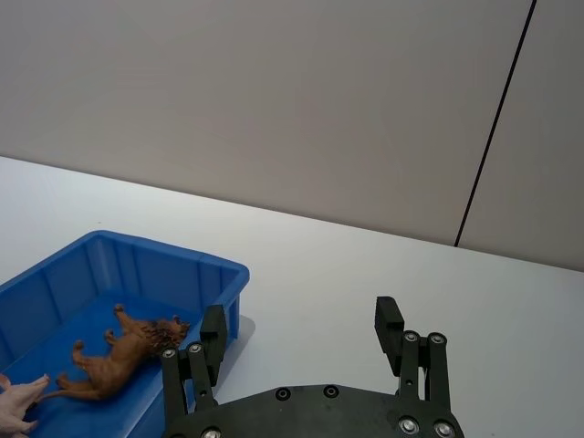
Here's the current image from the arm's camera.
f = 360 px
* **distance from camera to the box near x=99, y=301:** 37.3 cm
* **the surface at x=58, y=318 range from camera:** 33.5 cm
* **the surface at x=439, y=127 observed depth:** 46.4 cm
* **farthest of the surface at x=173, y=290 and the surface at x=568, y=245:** the surface at x=568, y=245
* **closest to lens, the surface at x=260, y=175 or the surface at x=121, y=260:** the surface at x=121, y=260
